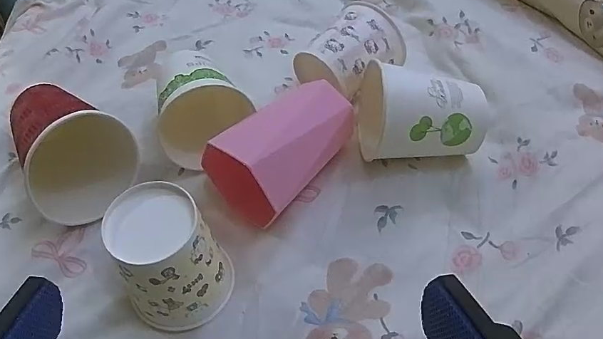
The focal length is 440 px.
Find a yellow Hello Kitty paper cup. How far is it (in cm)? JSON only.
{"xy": [177, 274], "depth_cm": 21.9}
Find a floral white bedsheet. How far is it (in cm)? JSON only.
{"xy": [593, 226], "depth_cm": 22.3}
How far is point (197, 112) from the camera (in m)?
0.298
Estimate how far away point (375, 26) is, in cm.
32.0
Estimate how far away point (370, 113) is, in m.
0.287
